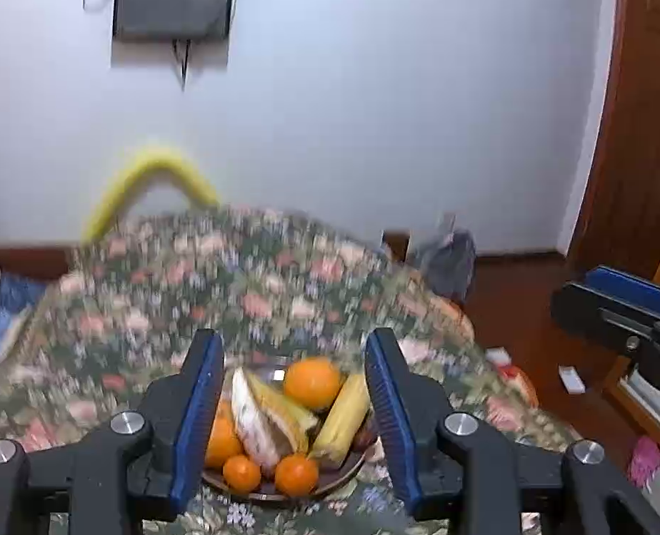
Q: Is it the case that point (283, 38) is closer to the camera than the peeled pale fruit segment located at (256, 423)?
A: no
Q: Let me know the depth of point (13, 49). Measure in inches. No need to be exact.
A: 43 inches
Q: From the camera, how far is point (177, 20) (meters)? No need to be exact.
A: 1.19 meters
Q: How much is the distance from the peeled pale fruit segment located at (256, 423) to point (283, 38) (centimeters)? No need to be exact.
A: 141 centimeters
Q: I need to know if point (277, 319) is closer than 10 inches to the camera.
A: no
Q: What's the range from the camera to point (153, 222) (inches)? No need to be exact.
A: 32 inches
